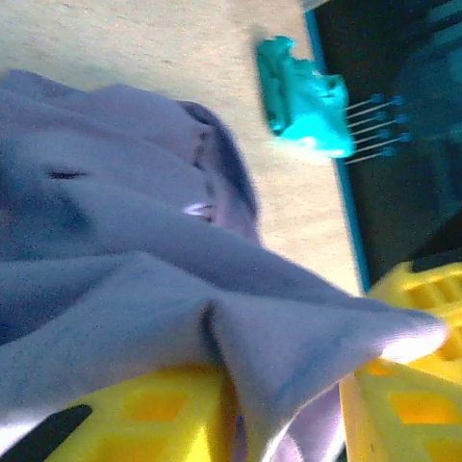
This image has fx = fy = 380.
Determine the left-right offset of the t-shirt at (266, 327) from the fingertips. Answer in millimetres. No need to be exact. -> left by 5
